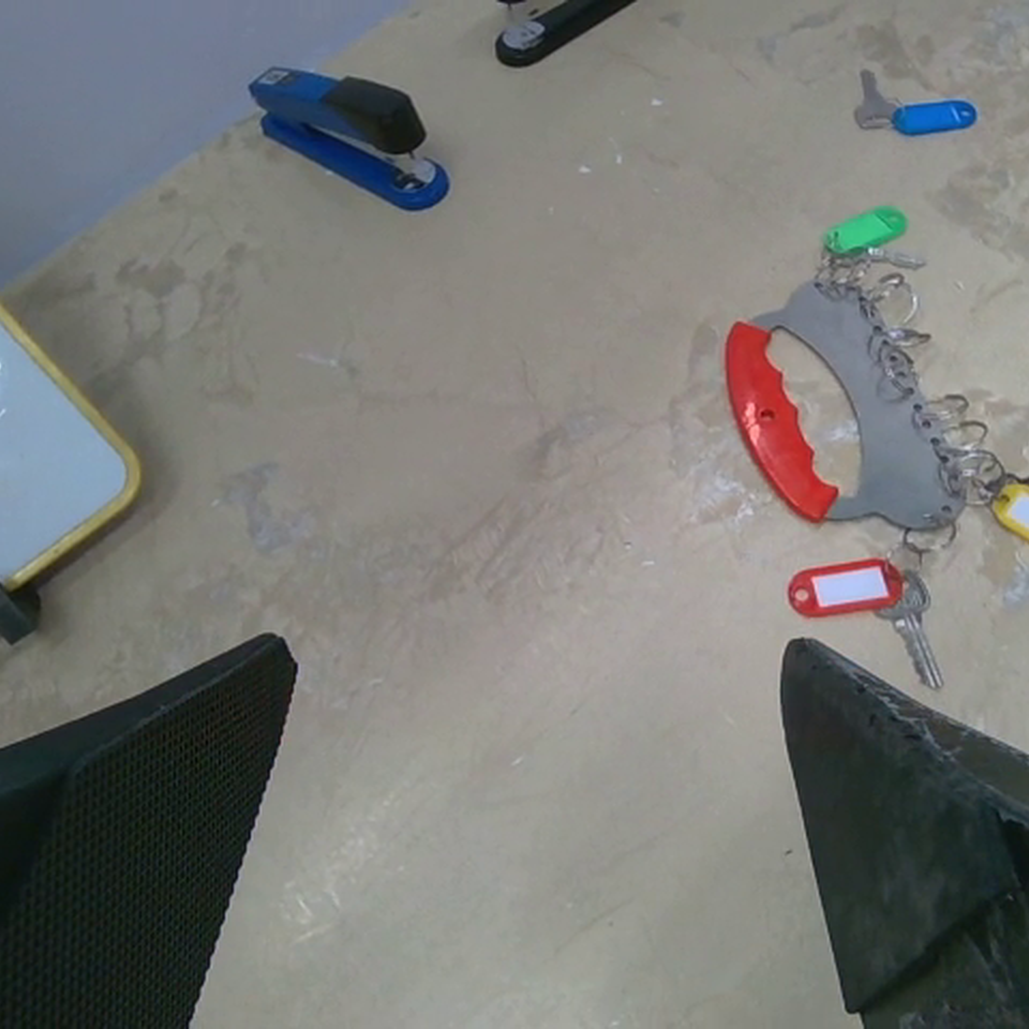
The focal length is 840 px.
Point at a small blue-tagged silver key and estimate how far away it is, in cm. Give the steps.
Pixel: (944, 116)
Opposite edges: (863, 99), (977, 118)
Size in the image = √((977 - 863)² + (118 - 99)²) = 116 px
Actual size ≈ 6.7 cm
Distance = focal length · actual size / size in the image = 840 · 6.7 / 116 = 48.5 cm
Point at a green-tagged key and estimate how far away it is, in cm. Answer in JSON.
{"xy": [877, 226], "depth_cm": 45.5}
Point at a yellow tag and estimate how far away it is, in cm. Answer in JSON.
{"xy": [1025, 509], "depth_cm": 37.0}
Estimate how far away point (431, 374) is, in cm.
44.8
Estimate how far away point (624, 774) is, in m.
0.342
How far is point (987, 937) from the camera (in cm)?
7.7
